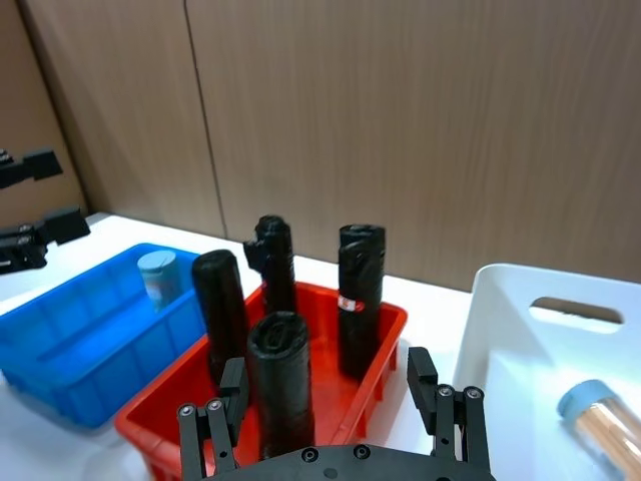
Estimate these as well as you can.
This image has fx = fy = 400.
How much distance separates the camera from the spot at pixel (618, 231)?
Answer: About 0.442 meters from the camera.
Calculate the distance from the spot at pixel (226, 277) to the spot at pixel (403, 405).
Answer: Roughly 0.220 meters.
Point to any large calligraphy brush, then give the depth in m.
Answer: I don't see any large calligraphy brush in this image.
